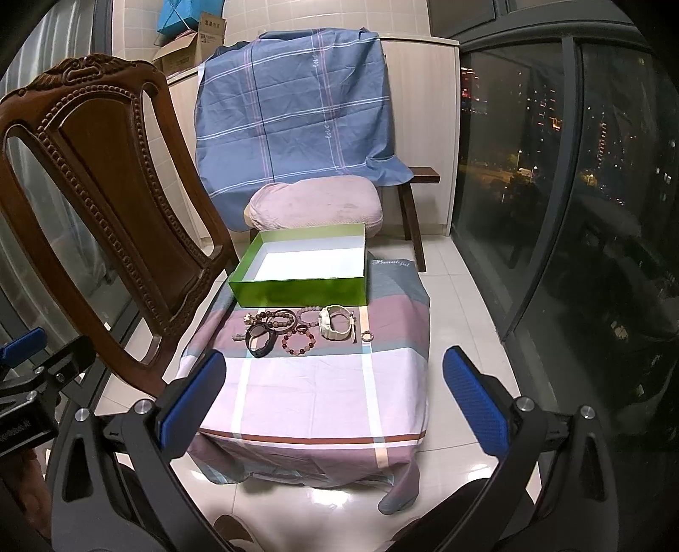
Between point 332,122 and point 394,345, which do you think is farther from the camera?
point 332,122

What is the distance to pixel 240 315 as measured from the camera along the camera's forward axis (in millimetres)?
521

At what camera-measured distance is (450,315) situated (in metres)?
1.00

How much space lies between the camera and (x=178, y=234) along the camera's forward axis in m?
0.43

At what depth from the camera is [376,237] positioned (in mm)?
1482

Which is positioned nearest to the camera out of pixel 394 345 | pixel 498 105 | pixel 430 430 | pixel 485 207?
pixel 394 345

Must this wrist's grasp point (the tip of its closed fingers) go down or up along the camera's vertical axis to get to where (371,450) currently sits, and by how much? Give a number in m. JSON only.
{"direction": "down", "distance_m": 0.197}

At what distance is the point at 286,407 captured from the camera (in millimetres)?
354

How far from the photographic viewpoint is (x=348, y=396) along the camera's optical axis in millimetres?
362

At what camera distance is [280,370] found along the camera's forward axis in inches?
16.14

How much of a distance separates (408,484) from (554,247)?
0.70 metres

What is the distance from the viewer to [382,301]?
501mm

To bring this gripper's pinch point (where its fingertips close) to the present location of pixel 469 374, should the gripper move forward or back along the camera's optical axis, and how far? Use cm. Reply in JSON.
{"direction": "back", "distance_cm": 4.6}

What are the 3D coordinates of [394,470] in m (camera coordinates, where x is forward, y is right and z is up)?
(0.297, 0.084, -0.284)

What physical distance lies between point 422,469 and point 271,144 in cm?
138.4

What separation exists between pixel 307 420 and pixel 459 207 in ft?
4.35

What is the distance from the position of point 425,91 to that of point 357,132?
399mm

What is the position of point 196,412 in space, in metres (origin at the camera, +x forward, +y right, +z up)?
(0.075, -0.050, -0.049)

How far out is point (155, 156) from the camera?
1055 millimetres

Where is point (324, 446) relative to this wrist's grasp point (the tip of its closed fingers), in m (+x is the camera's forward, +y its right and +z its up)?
(0.173, -0.016, -0.196)

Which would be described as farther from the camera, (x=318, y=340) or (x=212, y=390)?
(x=318, y=340)

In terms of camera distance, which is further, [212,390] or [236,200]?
[236,200]

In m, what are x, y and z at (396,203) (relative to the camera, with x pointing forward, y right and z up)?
(1.329, 0.321, 0.386)

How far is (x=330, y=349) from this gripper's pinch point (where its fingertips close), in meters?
0.32

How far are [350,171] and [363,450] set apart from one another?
3.545 ft

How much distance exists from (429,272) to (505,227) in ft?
1.47

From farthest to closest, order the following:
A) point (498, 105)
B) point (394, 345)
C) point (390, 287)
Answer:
point (498, 105)
point (390, 287)
point (394, 345)
